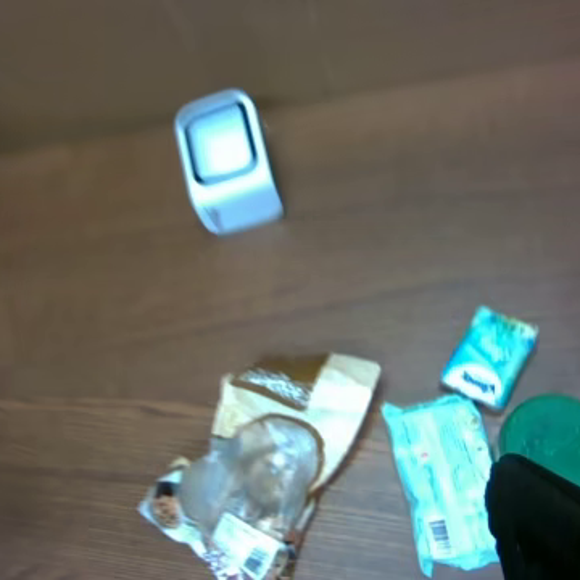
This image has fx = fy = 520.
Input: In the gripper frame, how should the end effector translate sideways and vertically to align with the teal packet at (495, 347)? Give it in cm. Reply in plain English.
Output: It's 20.6 cm right and 14.7 cm down in the gripper's frame.
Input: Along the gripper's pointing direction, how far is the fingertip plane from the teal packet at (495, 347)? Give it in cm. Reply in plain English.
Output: About 29.3 cm.
